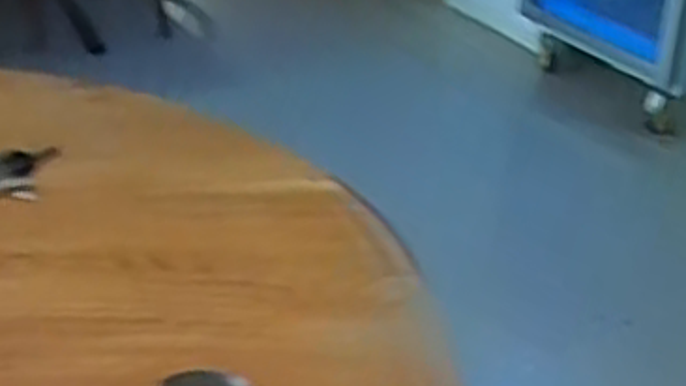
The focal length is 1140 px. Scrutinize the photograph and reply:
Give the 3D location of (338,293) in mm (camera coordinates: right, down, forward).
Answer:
(-4, 86, 987)

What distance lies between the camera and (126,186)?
1.162m

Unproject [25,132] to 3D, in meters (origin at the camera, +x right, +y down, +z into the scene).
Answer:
(-0.331, -0.063, 1.239)

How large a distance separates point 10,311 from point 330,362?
26.9 centimetres

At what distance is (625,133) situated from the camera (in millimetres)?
2544

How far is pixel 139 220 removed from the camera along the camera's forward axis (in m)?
1.099

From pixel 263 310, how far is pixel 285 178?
0.195 meters

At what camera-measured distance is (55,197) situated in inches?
45.93

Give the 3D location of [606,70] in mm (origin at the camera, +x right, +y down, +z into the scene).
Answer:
(627, -293, 2698)

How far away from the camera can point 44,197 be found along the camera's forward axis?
1156 mm

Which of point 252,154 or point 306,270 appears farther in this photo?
point 252,154

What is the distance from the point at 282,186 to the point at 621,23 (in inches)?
63.81

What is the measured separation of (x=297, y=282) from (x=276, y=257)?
1.27 inches

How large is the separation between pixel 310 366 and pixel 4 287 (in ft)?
0.947

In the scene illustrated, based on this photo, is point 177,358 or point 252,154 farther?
point 252,154

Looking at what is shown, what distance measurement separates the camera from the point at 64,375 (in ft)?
2.874

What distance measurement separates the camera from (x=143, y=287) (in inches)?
38.15

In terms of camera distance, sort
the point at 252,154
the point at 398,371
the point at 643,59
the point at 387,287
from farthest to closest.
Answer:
1. the point at 643,59
2. the point at 252,154
3. the point at 387,287
4. the point at 398,371

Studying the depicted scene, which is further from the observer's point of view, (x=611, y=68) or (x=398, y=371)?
(x=611, y=68)

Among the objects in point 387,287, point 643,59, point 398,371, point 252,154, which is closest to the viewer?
point 398,371

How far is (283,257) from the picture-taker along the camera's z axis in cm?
100.4

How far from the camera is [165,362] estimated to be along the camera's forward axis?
875 millimetres

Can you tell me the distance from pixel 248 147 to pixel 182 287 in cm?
24.9
